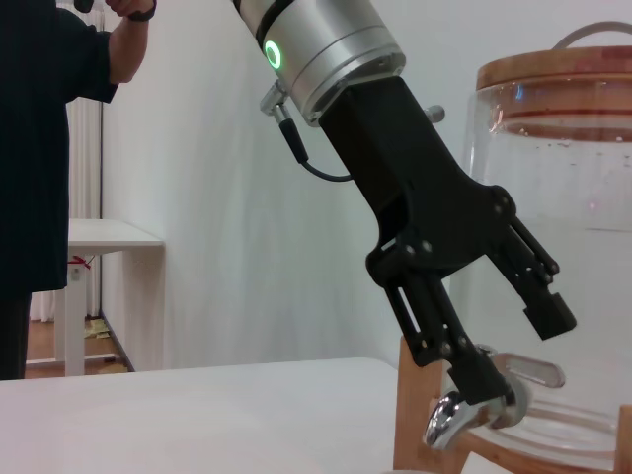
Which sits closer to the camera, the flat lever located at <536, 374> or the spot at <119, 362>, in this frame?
The flat lever located at <536, 374> is the nearer one.
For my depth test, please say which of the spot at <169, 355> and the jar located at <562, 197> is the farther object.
I think the spot at <169, 355>.
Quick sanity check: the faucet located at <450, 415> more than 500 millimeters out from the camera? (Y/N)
N
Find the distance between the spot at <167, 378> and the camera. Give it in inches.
Roughly 28.8 inches from the viewpoint.
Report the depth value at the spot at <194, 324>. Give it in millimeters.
Its depth is about 1486 millimeters.
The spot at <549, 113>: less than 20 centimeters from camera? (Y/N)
N
